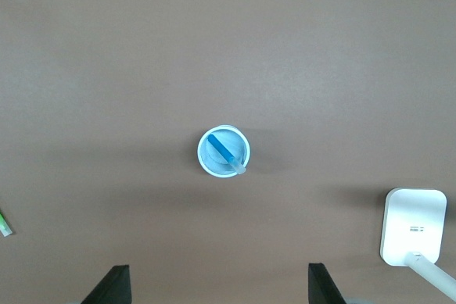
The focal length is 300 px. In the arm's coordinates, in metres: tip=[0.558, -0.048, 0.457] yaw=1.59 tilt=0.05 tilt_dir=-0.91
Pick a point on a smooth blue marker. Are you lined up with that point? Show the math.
Smooth blue marker: at (235, 163)
Going straight down, the gripper lands at: (239, 165)
Gap right in the image ≈ -0.007 m
Gap up in the image ≈ 0.003 m
Image right, in the arm's axes = (cos(yaw), sin(yaw)) = (cos(1.59), sin(1.59)) = (-0.019, 1.000)
Image up, in the arm's axes = (-sin(yaw), cos(yaw)) = (-1.000, -0.019)
Move = gap right × image right + gap up × image up = -0.007 × (-0.019, 1.000) + 0.003 × (-1.000, -0.019) = (-0.003, -0.007) m
Target = tip + move = (0.558, -0.048) + (-0.003, -0.007) = (0.555, -0.055) m
Distance to move = √((-0.003)² + (-0.007)²) = 0.008 m
Lined up (within 0.02 m)? 0.008 < 0.02, so yes
